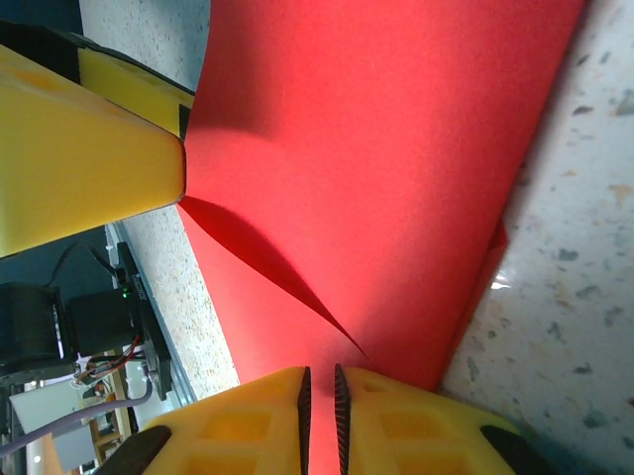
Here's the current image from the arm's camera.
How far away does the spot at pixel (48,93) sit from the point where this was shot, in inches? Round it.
About 3 inches from the camera.

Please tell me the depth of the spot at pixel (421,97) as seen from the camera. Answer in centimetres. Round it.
The depth is 6 centimetres.

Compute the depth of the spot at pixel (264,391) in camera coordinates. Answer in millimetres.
Estimated at 75 millimetres.

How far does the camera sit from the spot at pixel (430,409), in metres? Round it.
Maybe 0.07 metres.

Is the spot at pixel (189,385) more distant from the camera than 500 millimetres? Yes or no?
No.

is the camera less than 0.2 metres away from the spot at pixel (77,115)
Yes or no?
Yes.

